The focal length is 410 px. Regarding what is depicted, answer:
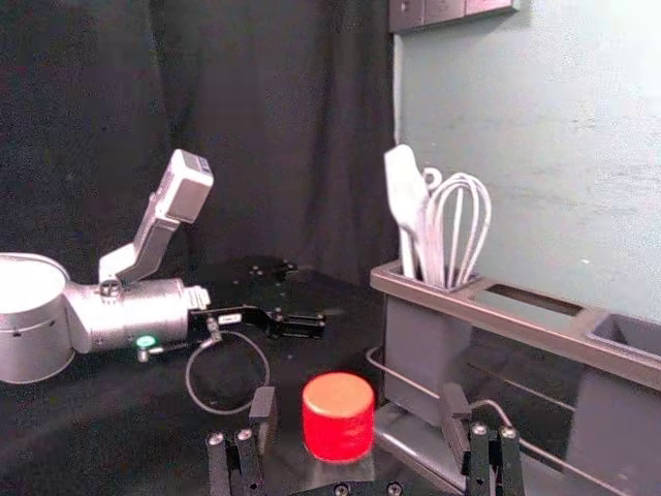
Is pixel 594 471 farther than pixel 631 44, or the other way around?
pixel 631 44

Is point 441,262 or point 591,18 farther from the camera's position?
point 591,18

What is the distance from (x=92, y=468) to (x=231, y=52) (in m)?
0.688

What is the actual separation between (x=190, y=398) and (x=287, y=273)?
170mm

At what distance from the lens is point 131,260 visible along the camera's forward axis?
0.326 meters

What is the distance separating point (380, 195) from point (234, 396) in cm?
61.9

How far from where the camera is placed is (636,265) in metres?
0.677

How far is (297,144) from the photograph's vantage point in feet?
2.853

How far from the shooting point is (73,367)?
49.7 cm

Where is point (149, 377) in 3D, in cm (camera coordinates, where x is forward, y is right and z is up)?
(47.0, -21.0, -15.0)

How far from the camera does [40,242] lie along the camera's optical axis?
2.208 ft

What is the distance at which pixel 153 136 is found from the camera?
71.1 cm

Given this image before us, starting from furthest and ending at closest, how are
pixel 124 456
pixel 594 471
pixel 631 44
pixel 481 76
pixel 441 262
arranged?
1. pixel 481 76
2. pixel 631 44
3. pixel 124 456
4. pixel 441 262
5. pixel 594 471

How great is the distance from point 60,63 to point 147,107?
0.132 metres

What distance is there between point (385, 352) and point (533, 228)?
56.5 cm

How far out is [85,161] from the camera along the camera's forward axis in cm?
67.1

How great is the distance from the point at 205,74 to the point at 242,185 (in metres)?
0.219

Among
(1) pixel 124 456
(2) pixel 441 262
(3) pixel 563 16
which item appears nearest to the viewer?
(2) pixel 441 262

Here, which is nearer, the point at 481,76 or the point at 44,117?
the point at 44,117

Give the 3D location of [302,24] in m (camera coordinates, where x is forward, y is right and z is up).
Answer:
(0.798, -0.055, 0.444)

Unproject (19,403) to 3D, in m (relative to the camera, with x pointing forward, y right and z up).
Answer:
(0.438, -0.338, -0.168)

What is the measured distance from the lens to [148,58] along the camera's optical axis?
671mm

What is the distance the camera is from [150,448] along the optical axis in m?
0.373
